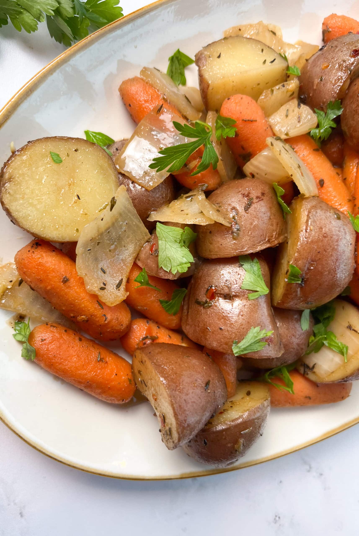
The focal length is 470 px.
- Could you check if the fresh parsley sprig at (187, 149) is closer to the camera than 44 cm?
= yep
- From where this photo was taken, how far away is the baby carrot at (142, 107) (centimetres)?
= 20.2
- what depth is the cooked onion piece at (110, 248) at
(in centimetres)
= 19.2
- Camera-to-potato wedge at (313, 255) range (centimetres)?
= 17.9
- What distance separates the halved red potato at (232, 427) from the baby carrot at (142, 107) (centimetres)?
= 14.0
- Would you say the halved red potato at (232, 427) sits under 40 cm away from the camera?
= yep
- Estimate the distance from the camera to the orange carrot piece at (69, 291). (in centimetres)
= 19.2
